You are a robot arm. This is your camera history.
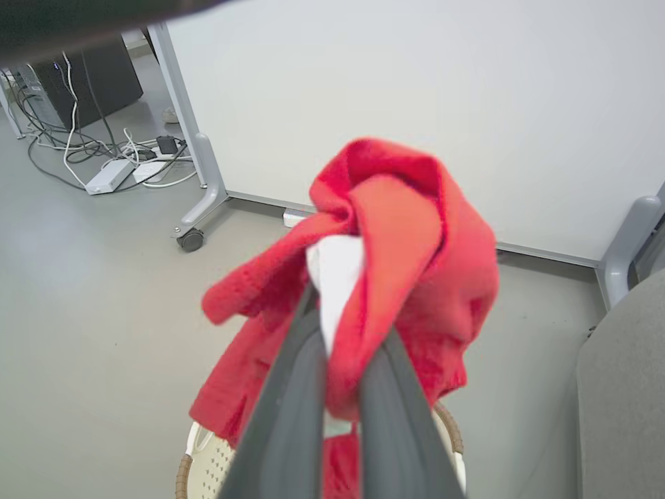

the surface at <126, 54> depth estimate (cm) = 183.0
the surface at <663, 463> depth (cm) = 24.7
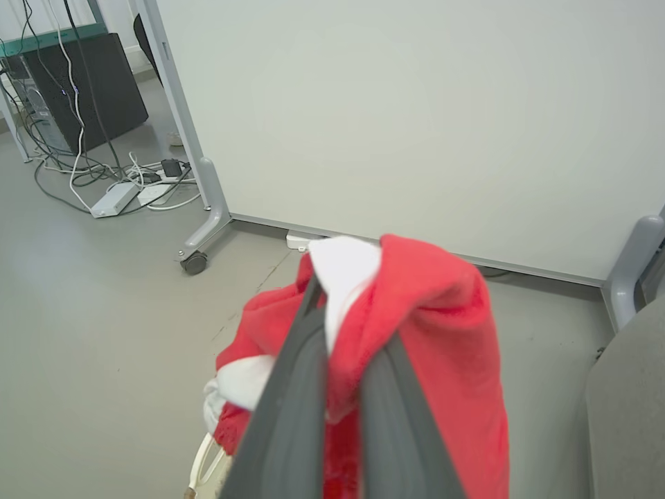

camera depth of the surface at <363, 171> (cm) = 72.3
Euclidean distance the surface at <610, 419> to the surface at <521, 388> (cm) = 23.1
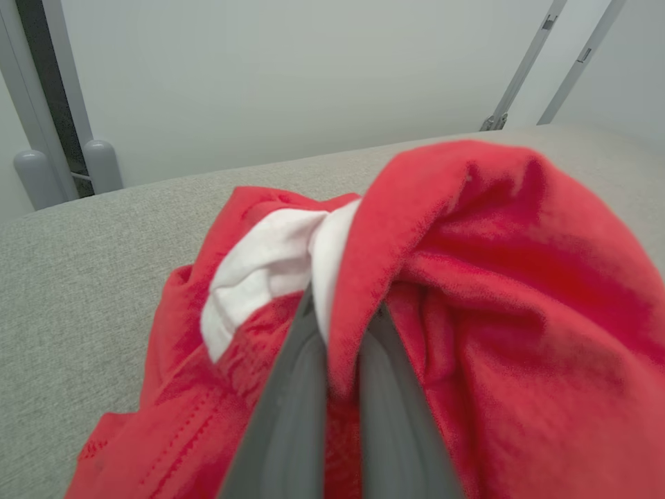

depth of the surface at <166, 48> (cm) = 45.2
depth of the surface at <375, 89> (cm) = 70.6
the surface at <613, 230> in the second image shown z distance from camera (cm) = 59.0
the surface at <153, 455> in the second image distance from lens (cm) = 55.3
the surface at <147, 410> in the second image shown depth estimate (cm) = 61.5
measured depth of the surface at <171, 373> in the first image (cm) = 63.7
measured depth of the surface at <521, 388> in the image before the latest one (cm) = 58.9
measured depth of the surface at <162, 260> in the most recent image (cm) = 22.2
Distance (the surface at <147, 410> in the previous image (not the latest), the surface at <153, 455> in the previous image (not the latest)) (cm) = 8.9
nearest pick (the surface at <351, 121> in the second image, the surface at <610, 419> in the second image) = surface at <610, 419> in the second image
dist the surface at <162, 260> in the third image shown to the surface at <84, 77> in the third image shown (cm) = 36.4
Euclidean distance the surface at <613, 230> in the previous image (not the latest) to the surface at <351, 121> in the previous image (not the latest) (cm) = 53.1
